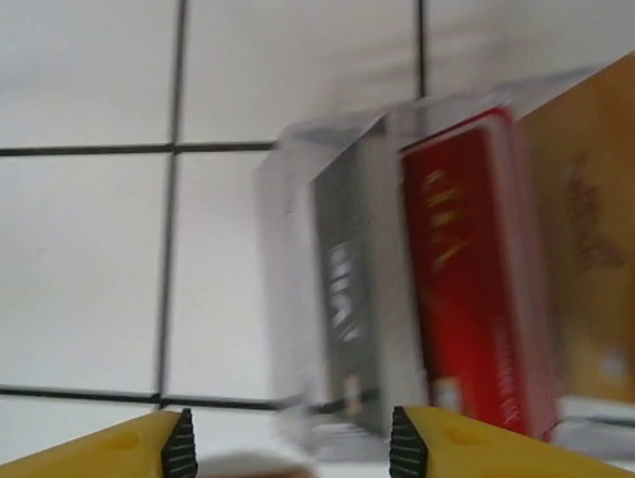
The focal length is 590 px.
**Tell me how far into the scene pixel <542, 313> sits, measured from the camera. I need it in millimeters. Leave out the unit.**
156

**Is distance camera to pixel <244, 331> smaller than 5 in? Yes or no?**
no

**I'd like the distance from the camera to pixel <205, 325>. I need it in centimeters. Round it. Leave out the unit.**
23

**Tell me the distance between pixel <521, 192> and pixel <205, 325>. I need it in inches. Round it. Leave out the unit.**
5

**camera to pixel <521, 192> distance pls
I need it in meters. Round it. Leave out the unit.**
0.16

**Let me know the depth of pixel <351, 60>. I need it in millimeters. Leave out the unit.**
234

